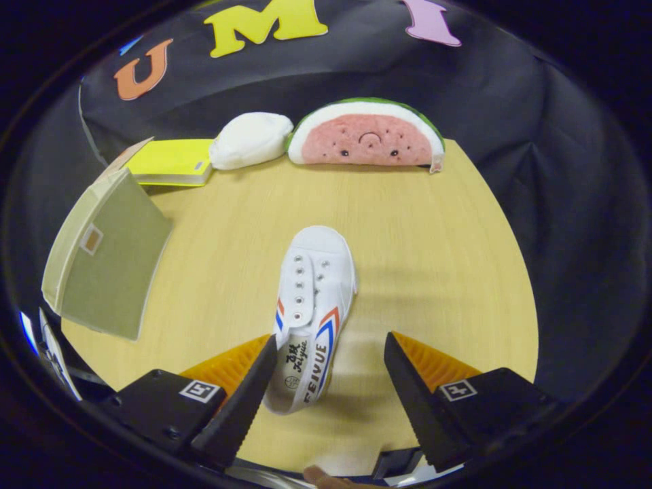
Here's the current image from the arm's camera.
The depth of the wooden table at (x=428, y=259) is 275 mm.
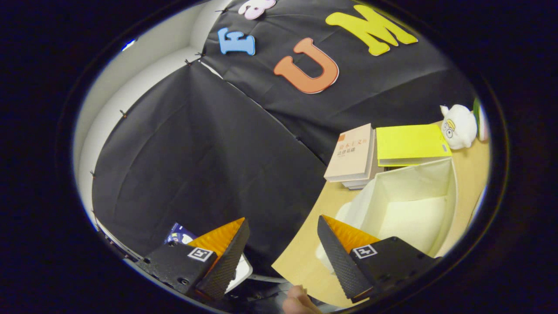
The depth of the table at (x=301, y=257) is 379 mm.
